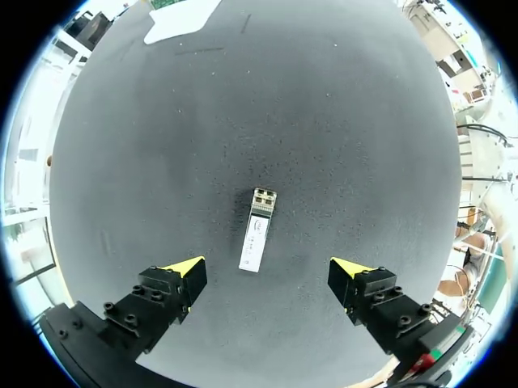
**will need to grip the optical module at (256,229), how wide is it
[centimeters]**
It's about 1.4 centimeters across.

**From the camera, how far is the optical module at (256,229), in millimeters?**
Approximately 106 millimeters.

